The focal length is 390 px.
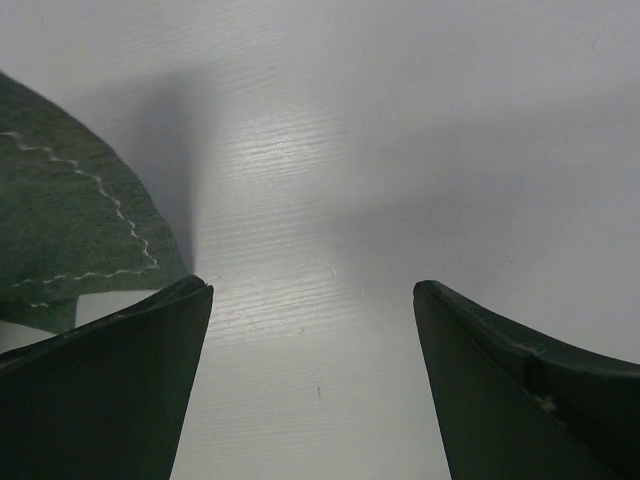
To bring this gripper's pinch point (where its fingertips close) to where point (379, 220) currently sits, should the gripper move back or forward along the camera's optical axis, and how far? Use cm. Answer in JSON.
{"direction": "forward", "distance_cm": 12.4}

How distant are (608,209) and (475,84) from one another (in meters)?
0.13

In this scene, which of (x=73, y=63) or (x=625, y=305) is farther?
(x=625, y=305)

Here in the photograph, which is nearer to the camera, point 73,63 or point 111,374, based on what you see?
point 111,374

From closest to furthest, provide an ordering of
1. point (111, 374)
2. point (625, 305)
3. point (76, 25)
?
1. point (111, 374)
2. point (76, 25)
3. point (625, 305)

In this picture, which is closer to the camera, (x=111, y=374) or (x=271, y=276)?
(x=111, y=374)

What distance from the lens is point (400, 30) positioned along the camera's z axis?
24.8 cm

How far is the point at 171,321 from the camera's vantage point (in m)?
0.11

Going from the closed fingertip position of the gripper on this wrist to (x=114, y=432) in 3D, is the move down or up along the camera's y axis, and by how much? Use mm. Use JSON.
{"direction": "down", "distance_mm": 21}

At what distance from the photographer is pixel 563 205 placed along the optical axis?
0.27 m

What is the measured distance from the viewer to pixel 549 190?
26.6 centimetres

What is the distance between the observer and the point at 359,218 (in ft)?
0.90

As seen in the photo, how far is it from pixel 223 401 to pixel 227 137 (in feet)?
0.66

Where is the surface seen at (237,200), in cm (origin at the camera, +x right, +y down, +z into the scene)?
(-5.7, -2.8, 27.4)

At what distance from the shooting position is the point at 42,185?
0.799 feet

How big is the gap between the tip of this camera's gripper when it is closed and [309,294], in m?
0.14

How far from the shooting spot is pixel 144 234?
268 millimetres

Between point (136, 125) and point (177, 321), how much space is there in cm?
20.0

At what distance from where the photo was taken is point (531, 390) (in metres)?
0.07

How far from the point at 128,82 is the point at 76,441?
0.829 ft

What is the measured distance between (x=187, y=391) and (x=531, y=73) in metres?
0.27

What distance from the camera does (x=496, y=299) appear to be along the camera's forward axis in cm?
28.3

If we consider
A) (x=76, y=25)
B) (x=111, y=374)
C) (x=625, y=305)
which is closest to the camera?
(x=111, y=374)

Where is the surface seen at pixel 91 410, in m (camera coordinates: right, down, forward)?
(-0.043, 0.032, 0.073)

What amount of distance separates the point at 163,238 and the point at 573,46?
297mm

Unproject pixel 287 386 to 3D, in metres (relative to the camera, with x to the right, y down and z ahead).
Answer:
(-0.025, 0.111, 0.303)

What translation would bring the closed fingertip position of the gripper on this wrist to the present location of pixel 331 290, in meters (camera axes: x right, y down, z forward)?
(0.011, 0.017, 0.136)
